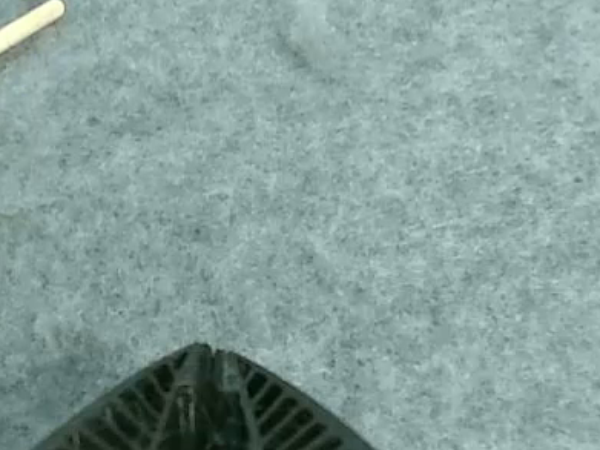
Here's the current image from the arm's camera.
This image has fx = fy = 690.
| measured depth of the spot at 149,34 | 202 mm |
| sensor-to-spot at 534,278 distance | 171 mm |
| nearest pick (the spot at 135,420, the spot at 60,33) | The spot at 135,420 |
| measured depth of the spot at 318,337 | 165 mm |
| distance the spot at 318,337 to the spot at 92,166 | 75 mm |
